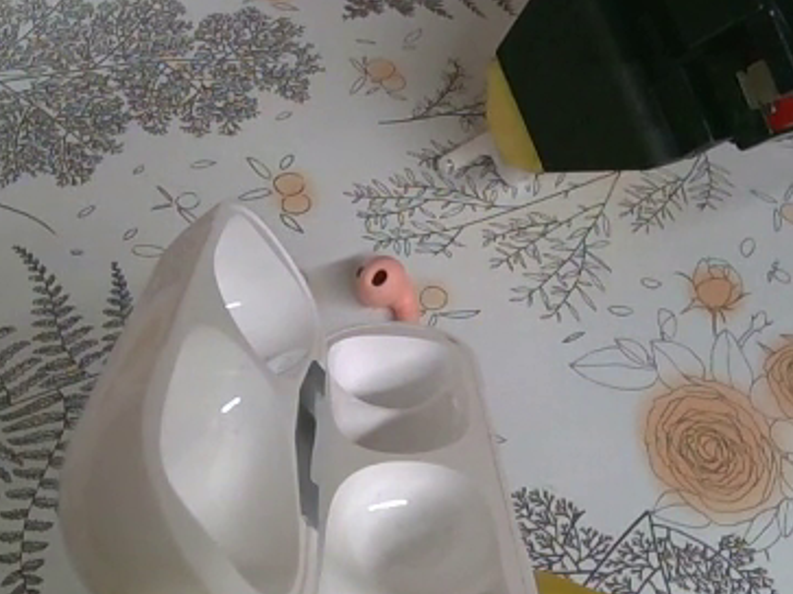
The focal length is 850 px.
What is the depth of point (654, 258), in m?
0.27
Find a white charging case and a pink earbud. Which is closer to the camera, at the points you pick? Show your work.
White charging case: at (274, 477), depth: about 7.3 cm
Pink earbud: at (385, 287), depth: about 23.2 cm
Compare the depths: 7.3 < 23.2
Answer: white charging case
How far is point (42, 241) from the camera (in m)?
0.25
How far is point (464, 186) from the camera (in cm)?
27.5
